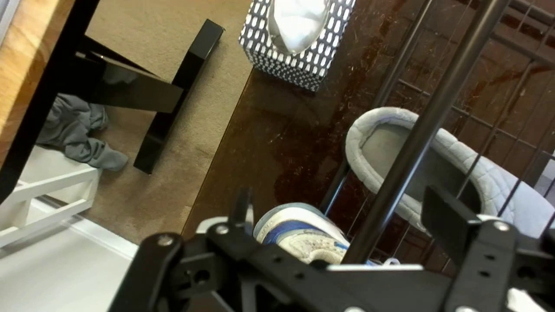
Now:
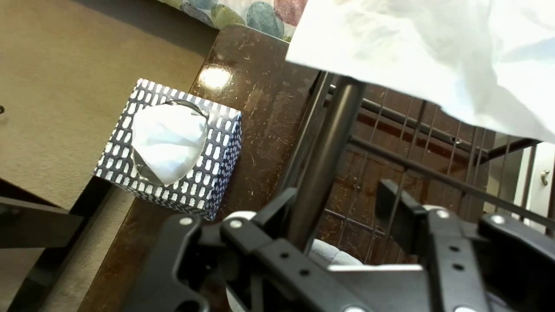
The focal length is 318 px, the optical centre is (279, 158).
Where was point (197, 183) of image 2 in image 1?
[319, 53]
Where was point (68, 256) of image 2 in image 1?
[173, 121]
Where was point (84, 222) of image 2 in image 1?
[184, 94]
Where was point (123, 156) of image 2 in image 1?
[260, 27]
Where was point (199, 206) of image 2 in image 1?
[321, 73]
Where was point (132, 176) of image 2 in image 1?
[268, 45]
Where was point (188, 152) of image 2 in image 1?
[313, 25]
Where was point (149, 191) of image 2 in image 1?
[281, 59]
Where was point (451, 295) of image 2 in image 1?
on the gripper
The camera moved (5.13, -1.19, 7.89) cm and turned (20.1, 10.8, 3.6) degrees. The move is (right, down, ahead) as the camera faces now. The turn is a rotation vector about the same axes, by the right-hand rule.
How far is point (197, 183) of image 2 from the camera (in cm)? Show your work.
Same point in image 1: (319, 53)
Lens distortion: small
Corrected for the turn = (319, 53) rotated by (-20.1, -10.8, -3.6) degrees = (255, 168)
Disparity in x = 255 - 197 = 58 px
Pixels from centre = 255 - 279 = -24 px
Depth = (focal length * move right - pixels from centre * move ahead) / disparity = (318 * 5.13 - (-24) * 7.89) / 58 = (1631.34 - (-189.36)) / 58 = 1820.7 / 58 = 31.4 cm
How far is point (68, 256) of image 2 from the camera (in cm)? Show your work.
Same point in image 1: (173, 121)
Lens distortion: small
Corrected for the turn = (173, 121) rotated by (-20.1, -10.8, -3.6) degrees = (98, 246)
Disparity in x = 98 - 68 = 30 px
Pixels from centre = 98 - 279 = -181 px
Depth = (focal length * move right - pixels from centre * move ahead) / disparity = (318 * 5.13 - (-181) * 7.89) / 30 = (1631.34 - (-1428.09)) / 30 = 3059.43 / 30 = 102.0 cm
